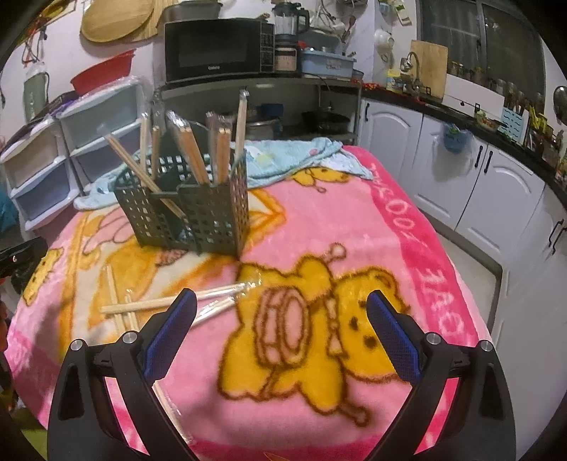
[request] Please estimate how far pixel (x=156, y=205) lies from pixel (x=443, y=207). (in cm)
[reply] Close to 138.0 cm.
[request] Pixel (x=228, y=316) or pixel (x=443, y=207): which one is farther away from the camera?
[reply] Pixel (x=443, y=207) is more distant.
[request] which of pixel (x=300, y=106) and pixel (x=305, y=167) does the camera see from farther away
[reply] Pixel (x=300, y=106) is more distant.
[request] Note to self: check how much farther pixel (x=114, y=208) is from the camera than pixel (x=156, y=205). (in cm)
[reply] Looks like 14.0 cm.
[request] Could you work out the distance between pixel (x=305, y=167) and pixel (x=300, y=106)? (in cm)
[reply] Around 113.1 cm, point to point.
[request] What's the length of the vector from pixel (x=114, y=208) to pixel (x=228, y=316)? (in cm)
[reply] Estimated: 38.1 cm.
[request] What's the z-distance of pixel (x=417, y=253) from the camera? (in cm)
[reply] Its depth is about 27.7 cm.
